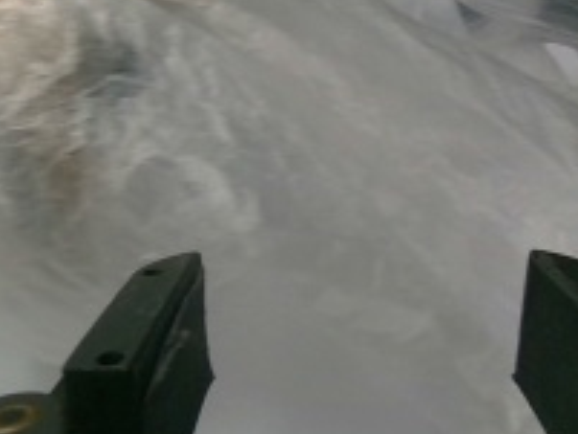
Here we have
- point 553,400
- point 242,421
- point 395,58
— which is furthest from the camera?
point 242,421

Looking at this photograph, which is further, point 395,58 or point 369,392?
point 369,392

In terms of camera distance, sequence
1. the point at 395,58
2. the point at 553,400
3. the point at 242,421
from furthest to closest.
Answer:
1. the point at 242,421
2. the point at 395,58
3. the point at 553,400

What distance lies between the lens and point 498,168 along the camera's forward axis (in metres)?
0.186

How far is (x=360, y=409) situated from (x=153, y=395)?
176 millimetres

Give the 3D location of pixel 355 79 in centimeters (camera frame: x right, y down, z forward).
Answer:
(2.0, -4.1, 18.9)

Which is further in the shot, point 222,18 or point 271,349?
point 271,349

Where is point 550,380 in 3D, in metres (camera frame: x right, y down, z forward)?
(0.038, 0.024, 0.087)

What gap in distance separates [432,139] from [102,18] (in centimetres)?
10.2

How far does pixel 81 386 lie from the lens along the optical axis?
69 millimetres

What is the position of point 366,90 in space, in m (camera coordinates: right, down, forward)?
(0.023, -0.037, 0.189)

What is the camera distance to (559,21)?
321 millimetres

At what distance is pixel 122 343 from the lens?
0.243 feet

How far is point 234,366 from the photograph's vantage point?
255 mm

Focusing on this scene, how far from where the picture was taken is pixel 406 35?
19.0 cm

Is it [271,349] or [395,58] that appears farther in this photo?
[271,349]

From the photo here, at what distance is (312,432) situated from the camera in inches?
8.88

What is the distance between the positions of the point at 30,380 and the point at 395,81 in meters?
0.185

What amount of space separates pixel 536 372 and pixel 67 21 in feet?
0.514

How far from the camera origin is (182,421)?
3.24 inches

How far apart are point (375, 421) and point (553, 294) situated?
0.157 meters

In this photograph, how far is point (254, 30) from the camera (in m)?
0.191

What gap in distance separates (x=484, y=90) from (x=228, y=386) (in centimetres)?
14.6
